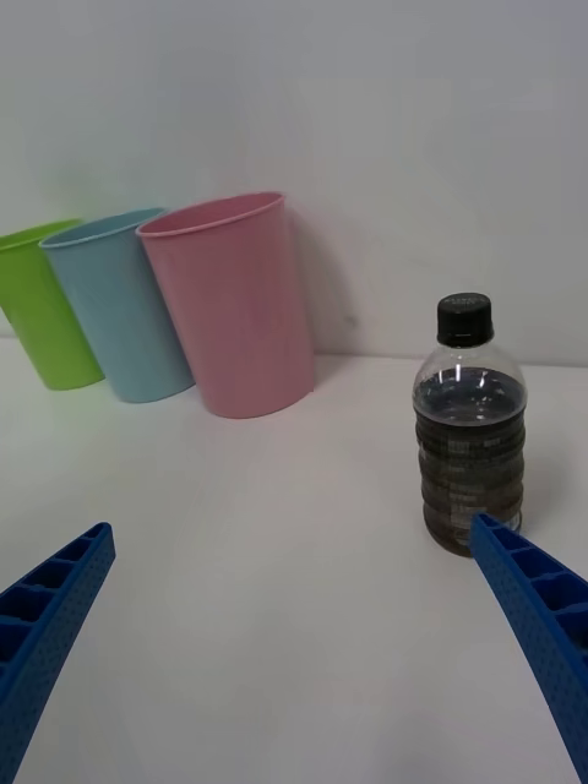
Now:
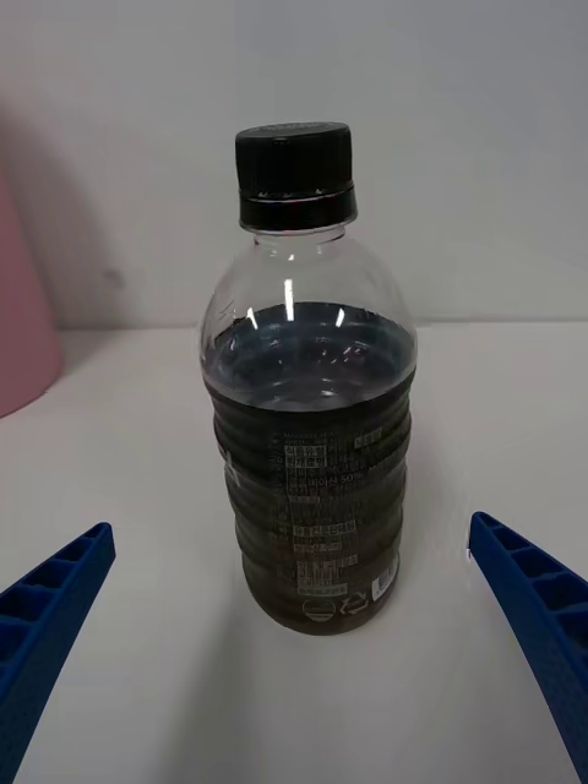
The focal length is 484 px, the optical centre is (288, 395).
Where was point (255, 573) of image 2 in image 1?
[429, 512]
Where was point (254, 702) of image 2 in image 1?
[419, 577]
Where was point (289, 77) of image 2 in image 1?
[492, 193]
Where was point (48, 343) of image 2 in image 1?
[309, 364]
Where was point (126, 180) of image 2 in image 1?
[370, 258]
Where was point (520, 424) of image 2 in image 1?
out of view
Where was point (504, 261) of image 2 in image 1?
out of view
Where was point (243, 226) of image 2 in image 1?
[438, 341]
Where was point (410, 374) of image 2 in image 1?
[521, 410]
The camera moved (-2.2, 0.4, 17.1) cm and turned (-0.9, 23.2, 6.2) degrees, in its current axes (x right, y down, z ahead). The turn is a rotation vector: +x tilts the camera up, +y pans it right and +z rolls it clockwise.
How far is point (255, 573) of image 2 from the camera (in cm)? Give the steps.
Match in image 1: (429, 512)
Lens distortion: small
Without the rotation = (429, 512) rotated by (0.9, -23.2, -6.2) degrees = (240, 495)
Parallax in y = 495 - 573 = -78 px
Pixels from centre = 495 - 395 = 100 px
Depth = (focal length * move down - pixels from centre * move ahead) / parallax = (484 * 0.4 - 100 * 17.1) / (-78) = (193.6 - 1710) / (-78) = -1516.4 / (-78) = 19.4 cm
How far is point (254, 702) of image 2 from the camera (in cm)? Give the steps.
Match in image 1: (419, 577)
Lens distortion: small
Without the rotation = (419, 577) rotated by (0.9, -23.2, -6.2) degrees = (237, 558)
Parallax in y = 558 - 702 = -144 px
Pixels from centre = 558 - 395 = 163 px
Depth = (focal length * move down - pixels from centre * move ahead) / parallax = (484 * 0.4 - 163 * 17.1) / (-144) = (193.6 - 2787.3) / (-144) = -2593.7 / (-144) = 18.0 cm
